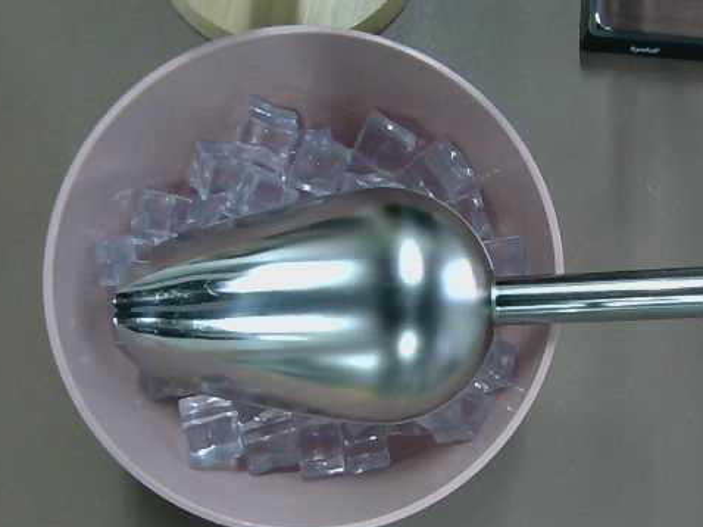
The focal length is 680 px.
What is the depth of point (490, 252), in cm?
29.4
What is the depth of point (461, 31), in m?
0.375
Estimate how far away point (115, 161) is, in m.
0.276
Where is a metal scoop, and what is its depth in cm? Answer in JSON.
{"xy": [355, 305], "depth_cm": 25.2}
